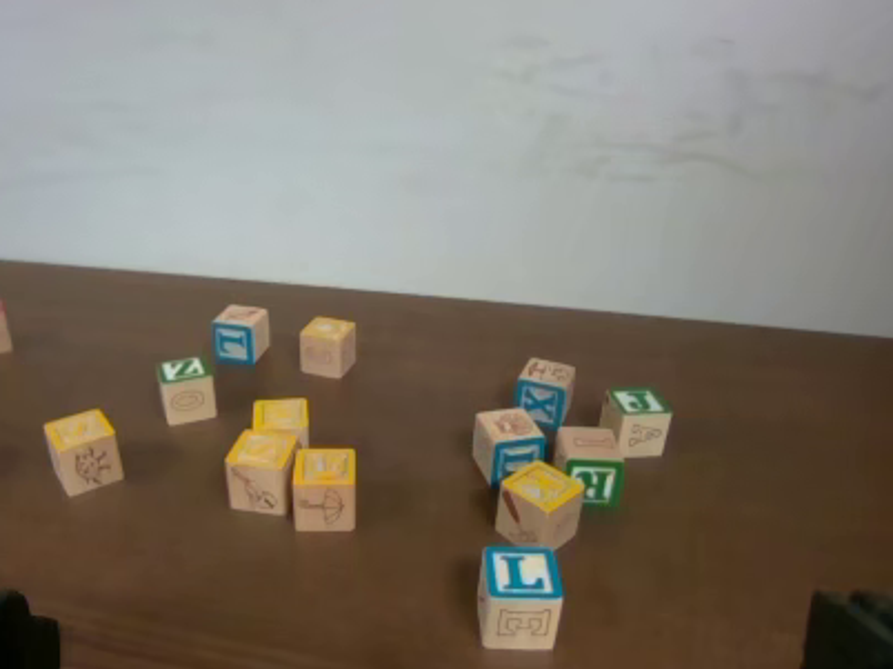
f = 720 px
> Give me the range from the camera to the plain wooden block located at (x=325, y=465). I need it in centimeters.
36.6
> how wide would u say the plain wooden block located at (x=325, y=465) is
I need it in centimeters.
3.0
